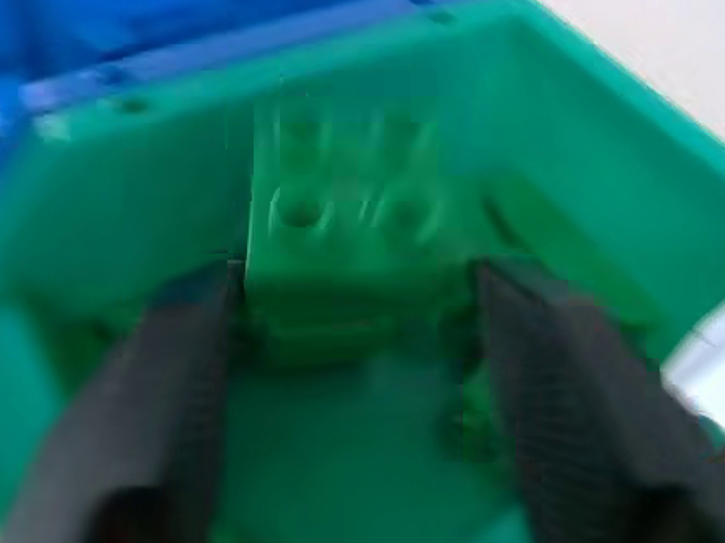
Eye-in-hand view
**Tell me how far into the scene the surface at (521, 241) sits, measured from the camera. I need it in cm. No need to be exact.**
19 cm

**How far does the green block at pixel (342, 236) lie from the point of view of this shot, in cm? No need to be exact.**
10 cm

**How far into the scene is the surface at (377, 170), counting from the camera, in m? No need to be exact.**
0.10 m

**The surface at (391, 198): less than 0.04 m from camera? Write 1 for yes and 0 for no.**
0

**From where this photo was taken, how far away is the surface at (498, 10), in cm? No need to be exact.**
18 cm

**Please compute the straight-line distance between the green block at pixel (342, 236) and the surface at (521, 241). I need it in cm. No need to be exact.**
11 cm

